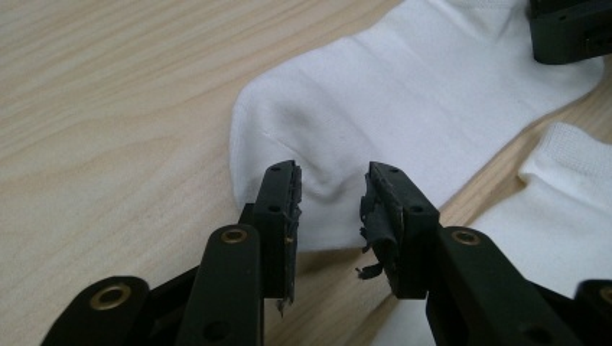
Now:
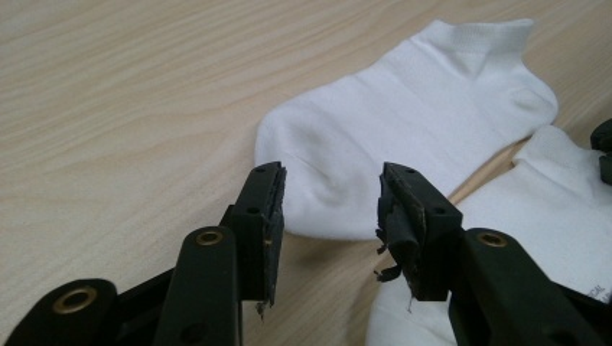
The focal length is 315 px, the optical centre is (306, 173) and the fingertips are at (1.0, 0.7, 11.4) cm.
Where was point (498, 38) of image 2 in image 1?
out of view
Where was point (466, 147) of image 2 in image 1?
[487, 124]
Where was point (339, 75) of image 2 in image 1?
[335, 37]
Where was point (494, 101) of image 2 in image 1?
[520, 66]
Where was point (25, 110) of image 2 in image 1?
out of view
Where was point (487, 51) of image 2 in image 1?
[512, 5]
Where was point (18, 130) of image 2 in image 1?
out of view
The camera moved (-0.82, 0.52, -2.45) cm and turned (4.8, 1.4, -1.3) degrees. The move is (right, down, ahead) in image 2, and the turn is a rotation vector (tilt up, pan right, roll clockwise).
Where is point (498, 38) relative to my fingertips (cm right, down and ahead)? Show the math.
Match in image 1: out of view, so can't triangulate
Estimated depth ≈ 18.0 cm
Right of the camera ≈ 11.1 cm
Down from the camera ≈ -7.8 cm
From the fingertips = (right, down, depth) − fingertips = (11.1, -7.8, 18.0) − (1.0, 0.7, 11.4) = (10.1, -8.5, 6.6) cm
Between the fingers? no
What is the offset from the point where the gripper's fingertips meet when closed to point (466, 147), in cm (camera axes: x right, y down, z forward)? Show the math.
Match in image 1: (487, 124)
Lens distortion: small
With the camera's turn undone = (487, 124) rotated by (-4.8, -1.4, 1.3) degrees = (476, 155)
Parallax in x = 476 − 466 = 10 px
Pixels from centre = 476 − 306 = 170 px
Depth = (focal length × move right − pixels from centre × move ahead) / parallax = (315 × (-0.82) − 170 × (-2.45)) / 10 = (-258.3 − (-416.5)) / 10 = 158.2 / 10 = 15.8 cm
Right of the camera = (x − centre x) × depth / focal length = (466 − 306) × 15.8 / 315 = 8.0 cm
Down from the camera = (y − centre y) × depth / focal length = (147 − 173) × 15.8 / 315 = -1.3 cm
From the fingertips = (right, down, depth) − fingertips = (8.0, -1.3, 15.8) − (1.0, 0.7, 11.4) = (7.0, -2.0, 4.4) cm
Between the fingers? no
